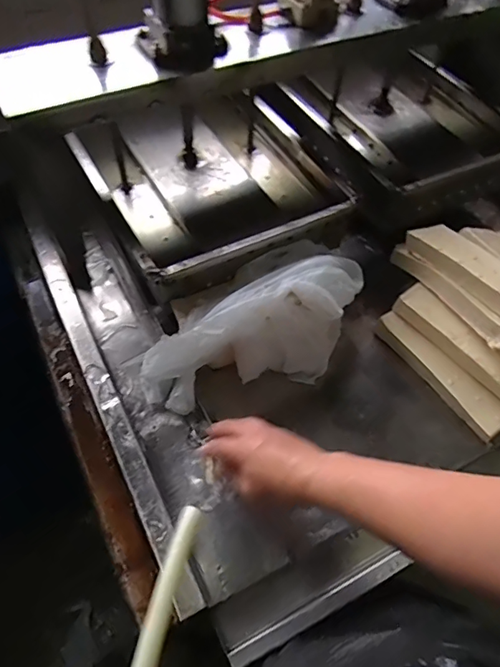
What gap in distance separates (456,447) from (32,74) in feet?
2.513

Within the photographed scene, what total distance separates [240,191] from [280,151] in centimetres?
14.8

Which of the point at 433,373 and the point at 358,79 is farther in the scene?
the point at 358,79

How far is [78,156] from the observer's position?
0.797 meters

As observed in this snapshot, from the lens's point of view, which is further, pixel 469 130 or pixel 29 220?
pixel 469 130

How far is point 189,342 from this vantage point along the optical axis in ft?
2.159

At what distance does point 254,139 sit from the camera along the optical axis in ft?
2.991

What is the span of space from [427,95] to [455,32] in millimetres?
119

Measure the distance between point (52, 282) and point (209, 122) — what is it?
42.6 cm

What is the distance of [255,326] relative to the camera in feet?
2.189

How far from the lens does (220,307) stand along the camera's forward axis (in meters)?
0.672

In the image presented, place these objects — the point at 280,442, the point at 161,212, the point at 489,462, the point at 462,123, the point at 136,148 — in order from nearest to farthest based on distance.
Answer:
the point at 280,442 → the point at 489,462 → the point at 161,212 → the point at 136,148 → the point at 462,123

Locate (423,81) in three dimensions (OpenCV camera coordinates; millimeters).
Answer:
(362, -526, 1029)

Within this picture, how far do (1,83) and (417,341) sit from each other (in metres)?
0.663

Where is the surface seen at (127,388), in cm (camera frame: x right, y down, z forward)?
(-17.8, 7.9, 71.7)

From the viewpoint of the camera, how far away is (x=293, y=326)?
694 millimetres

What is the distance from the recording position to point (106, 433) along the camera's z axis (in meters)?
0.656

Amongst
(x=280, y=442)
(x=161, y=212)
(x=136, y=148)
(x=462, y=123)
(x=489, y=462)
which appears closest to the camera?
(x=280, y=442)

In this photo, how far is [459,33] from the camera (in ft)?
3.104

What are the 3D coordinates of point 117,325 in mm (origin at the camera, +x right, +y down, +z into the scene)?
(-209, -13, 777)

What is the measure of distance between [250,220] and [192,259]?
0.169 m

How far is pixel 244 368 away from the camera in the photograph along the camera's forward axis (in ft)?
2.260

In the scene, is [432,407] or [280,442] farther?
[432,407]
